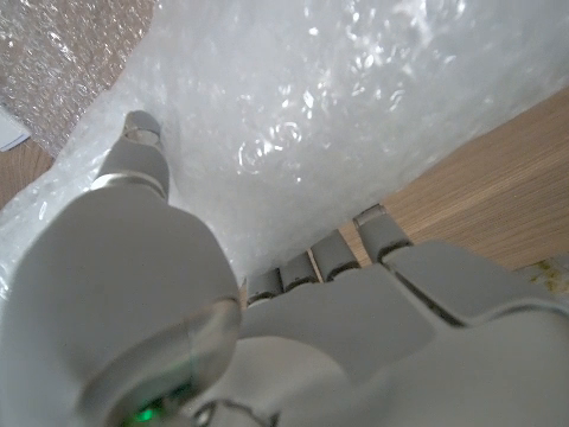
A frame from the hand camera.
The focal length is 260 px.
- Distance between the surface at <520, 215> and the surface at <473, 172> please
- Roughly 0.096 m.
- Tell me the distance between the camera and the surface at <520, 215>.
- It's roughly 0.320 m from the lens.
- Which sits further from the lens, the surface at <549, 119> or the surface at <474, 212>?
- That would be the surface at <474, 212>.
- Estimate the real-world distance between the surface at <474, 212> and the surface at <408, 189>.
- Somewhere around 0.090 m.
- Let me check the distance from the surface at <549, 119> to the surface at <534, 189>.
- They're about 0.081 m apart.
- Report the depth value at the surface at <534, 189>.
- Estimated at 0.295 m.
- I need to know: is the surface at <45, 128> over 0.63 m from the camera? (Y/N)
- N
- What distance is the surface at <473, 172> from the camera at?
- Estimated at 0.282 m.
